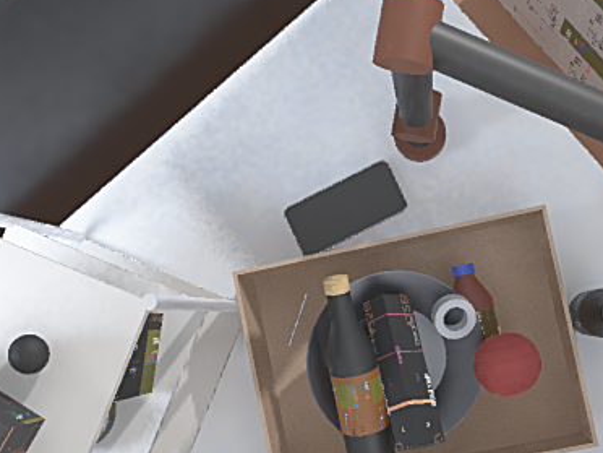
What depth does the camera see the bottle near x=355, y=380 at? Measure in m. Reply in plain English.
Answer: I'd estimate 1.23 m.
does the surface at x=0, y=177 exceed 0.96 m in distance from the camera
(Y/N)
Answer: Y
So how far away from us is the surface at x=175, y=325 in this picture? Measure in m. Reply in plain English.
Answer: Approximately 1.19 m.
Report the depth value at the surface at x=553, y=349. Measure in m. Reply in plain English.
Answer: Approximately 1.36 m.
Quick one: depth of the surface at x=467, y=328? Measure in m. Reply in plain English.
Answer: It's 1.29 m away.
